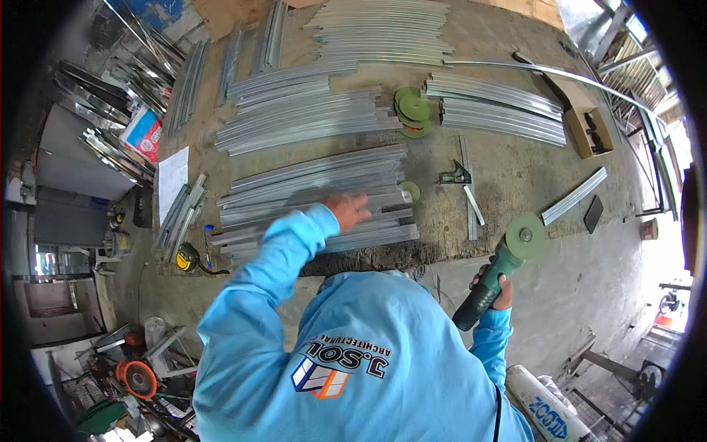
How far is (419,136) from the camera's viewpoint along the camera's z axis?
0.605 m

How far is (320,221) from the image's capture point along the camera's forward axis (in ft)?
1.413

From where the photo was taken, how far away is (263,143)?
2.080 ft

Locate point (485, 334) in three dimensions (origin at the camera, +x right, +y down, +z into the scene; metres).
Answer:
(0.285, 0.249, 0.381)

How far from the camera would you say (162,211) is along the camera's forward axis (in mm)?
687

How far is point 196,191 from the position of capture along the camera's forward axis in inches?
25.67

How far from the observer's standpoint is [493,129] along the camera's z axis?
1.861ft

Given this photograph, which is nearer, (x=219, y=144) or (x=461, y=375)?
(x=461, y=375)

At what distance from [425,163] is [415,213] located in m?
0.146

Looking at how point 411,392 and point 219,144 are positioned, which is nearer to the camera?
point 411,392

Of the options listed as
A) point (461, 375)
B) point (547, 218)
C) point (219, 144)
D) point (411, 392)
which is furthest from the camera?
point (219, 144)

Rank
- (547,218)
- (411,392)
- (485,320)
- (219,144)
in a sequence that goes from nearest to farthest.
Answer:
(411,392), (485,320), (547,218), (219,144)

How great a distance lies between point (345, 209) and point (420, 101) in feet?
1.419

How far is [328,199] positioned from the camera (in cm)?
48.3

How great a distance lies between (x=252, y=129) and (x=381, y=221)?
0.490 m

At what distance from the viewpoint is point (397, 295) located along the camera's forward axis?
1.210 feet

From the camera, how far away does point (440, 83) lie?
57.7 centimetres

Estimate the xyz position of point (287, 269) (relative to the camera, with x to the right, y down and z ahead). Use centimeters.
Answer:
(-11.4, 8.8, 37.9)

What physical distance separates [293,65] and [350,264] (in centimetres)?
71.4

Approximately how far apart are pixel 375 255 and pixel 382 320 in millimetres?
309

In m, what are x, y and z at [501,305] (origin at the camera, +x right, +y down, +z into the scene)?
(0.312, 0.181, 0.378)

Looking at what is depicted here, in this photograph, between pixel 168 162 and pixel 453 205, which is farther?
pixel 168 162

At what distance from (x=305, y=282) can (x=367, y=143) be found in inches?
37.84
